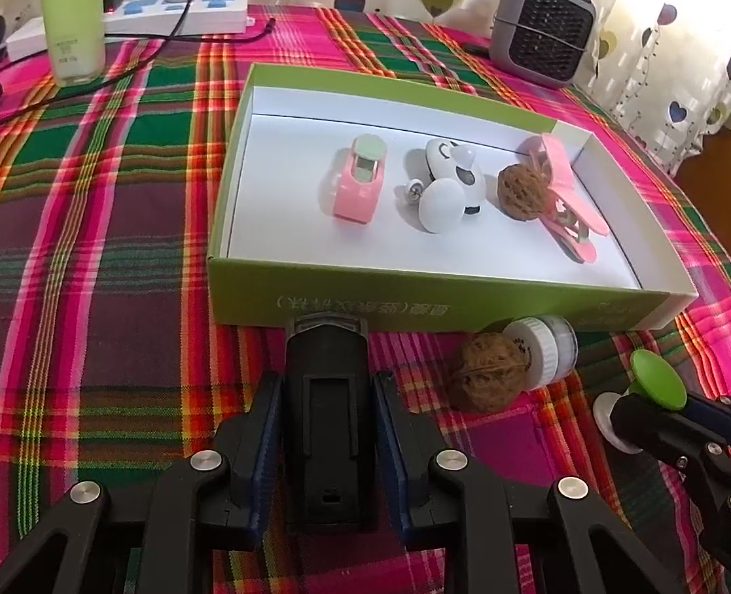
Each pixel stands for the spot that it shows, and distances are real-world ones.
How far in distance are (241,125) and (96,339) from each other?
0.377 feet

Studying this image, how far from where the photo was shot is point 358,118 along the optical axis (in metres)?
0.226

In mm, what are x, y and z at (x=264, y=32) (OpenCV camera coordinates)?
(-89, -247, 309)

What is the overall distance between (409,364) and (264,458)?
0.076 meters

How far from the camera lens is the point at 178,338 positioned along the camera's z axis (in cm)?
13.0

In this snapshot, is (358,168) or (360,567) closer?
(360,567)

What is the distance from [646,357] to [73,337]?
8.76 inches

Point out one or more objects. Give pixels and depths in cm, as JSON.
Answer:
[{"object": "pink car", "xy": [358, 178], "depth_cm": 16.9}, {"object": "walnut", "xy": [521, 186], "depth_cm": 19.6}, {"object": "tipped white-capped jar", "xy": [546, 347], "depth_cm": 13.2}, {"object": "panda toy", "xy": [448, 160], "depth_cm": 19.1}, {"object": "black clip", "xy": [327, 425], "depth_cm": 10.7}, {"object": "white ball", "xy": [442, 206], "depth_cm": 17.5}]

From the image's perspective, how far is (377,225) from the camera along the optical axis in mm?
183

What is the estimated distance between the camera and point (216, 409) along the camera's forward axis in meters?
0.120

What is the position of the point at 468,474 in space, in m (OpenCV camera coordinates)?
(0.022, 0.037, 0.077)

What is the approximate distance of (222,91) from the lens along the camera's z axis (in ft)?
0.748

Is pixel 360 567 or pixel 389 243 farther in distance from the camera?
pixel 389 243

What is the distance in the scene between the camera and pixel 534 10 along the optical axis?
1.048 ft

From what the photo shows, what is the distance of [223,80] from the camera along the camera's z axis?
0.782ft

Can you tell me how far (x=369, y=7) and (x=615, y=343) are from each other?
496mm

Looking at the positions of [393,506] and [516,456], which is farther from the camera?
[516,456]

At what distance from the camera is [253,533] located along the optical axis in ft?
0.217
